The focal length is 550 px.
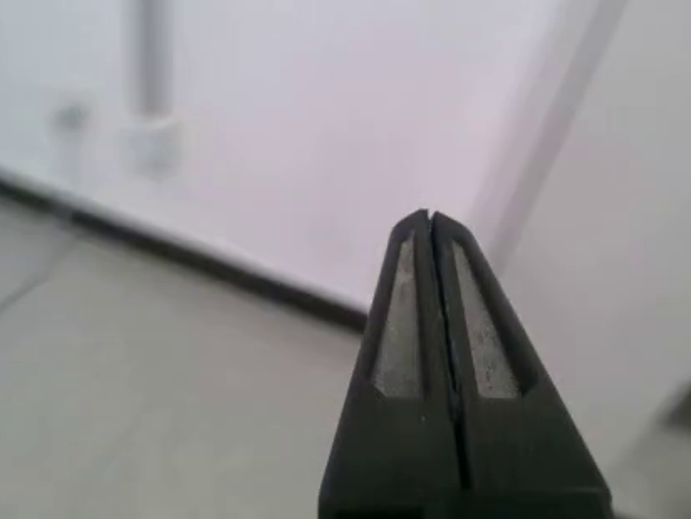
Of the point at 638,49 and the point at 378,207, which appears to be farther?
the point at 378,207

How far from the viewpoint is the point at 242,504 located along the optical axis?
0.68 metres

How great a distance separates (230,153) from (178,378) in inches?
13.82

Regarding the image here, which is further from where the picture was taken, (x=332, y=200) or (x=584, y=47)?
(x=332, y=200)

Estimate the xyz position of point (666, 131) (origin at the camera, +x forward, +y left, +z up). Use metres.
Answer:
(0.570, -0.355, 0.141)

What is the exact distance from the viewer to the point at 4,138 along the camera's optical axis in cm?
101.5

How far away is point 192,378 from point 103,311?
193 millimetres

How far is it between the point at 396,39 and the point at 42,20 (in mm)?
550

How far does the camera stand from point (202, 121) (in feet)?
2.78

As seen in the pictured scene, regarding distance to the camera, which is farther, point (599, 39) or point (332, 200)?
point (332, 200)

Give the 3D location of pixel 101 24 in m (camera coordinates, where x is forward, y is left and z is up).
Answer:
(0.807, 0.357, 0.344)

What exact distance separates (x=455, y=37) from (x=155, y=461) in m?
0.66

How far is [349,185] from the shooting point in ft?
2.72

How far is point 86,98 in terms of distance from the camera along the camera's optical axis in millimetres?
897

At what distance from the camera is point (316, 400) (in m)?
0.79

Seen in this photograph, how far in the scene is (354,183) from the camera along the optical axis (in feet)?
2.71

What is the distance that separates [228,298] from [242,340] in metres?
0.09

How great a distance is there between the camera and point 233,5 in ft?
2.38

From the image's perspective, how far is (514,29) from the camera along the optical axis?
0.62 metres

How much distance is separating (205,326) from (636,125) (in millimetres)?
663

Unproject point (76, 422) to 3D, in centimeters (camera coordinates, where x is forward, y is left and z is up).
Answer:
(74.7, 36.0, -21.8)
